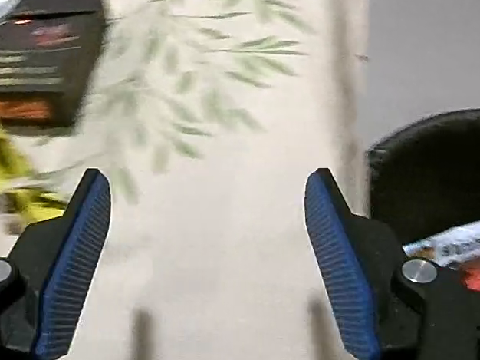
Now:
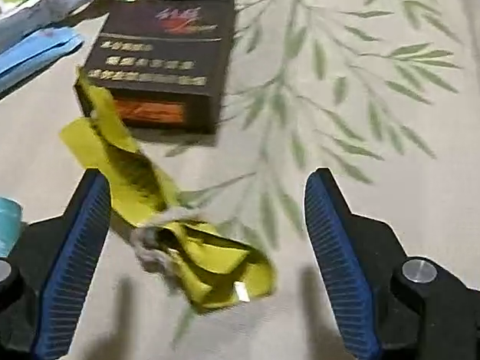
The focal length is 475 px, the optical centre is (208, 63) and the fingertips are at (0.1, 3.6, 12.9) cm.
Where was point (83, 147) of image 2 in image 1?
out of view
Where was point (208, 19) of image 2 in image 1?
[73, 31]
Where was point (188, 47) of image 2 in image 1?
[53, 56]
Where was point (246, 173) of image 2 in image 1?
[94, 155]
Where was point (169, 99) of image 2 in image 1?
[33, 98]
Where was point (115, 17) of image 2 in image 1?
[1, 36]
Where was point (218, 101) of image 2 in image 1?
[77, 99]
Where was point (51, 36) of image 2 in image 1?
out of view
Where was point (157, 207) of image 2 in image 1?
[12, 181]
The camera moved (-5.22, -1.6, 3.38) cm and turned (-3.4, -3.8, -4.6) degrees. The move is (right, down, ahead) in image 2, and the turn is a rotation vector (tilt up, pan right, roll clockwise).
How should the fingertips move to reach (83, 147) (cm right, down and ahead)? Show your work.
Match in image 1: out of view, so can't triangulate
Depth: about 14.9 cm
Right of the camera: about -4.1 cm
Down from the camera: about 2.7 cm
From the fingertips = (right, down, depth) - fingertips = (-4.1, 2.7, 14.9) - (0.1, 3.6, 12.9) = (-4.2, -0.9, 2.0) cm
Would the fingertips close on that exact spot? no
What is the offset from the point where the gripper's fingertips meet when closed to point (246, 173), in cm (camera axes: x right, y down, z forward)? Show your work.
Match in image 1: (94, 155)
Lens distortion: small
Corrected for the turn = (94, 155) rotated by (3.4, 3.8, 4.6) degrees = (122, 117)
Disparity in x = 122 - 246 = -124 px
Pixels from centre = 122 - 208 = -86 px
Depth = (focal length * move right - pixels from centre * move ahead) / disparity = (475 * (-5.22) - (-86) * 3.38) / (-124) = (-2479.5 - (-290.68)) / (-124) = -2188.82 / (-124) = 17.7 cm
Right of the camera = (x - centre x) * depth / focal length = (246 - 208) * 17.7 / 475 = 1.4 cm
Down from the camera = (y - centre y) * depth / focal length = (173 - 63) * 17.7 / 475 = 4.1 cm
From the fingertips = (right, down, depth) - fingertips = (1.4, 4.1, 17.7) - (0.1, 3.6, 12.9) = (1.3, 0.5, 4.8) cm
Would the fingertips close on that exact spot? no
